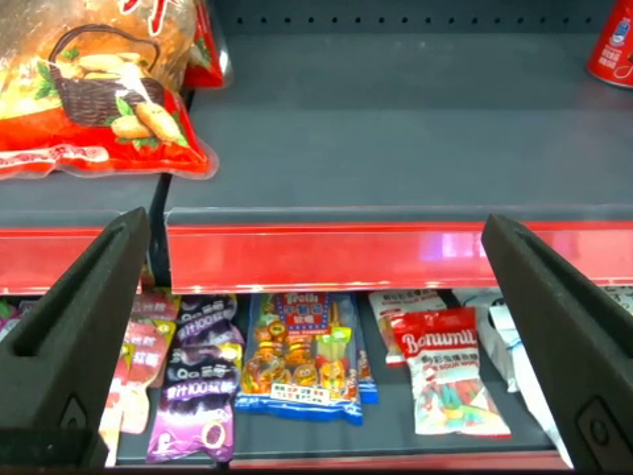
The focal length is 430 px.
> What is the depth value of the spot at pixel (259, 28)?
I'd say 15 inches.
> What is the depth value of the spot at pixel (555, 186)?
I'd say 11 inches.
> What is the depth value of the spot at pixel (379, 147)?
I'd say 11 inches.
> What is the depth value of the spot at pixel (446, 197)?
I'd say 10 inches.
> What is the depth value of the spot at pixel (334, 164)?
I'd say 10 inches.
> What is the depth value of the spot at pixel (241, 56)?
I'd say 14 inches.
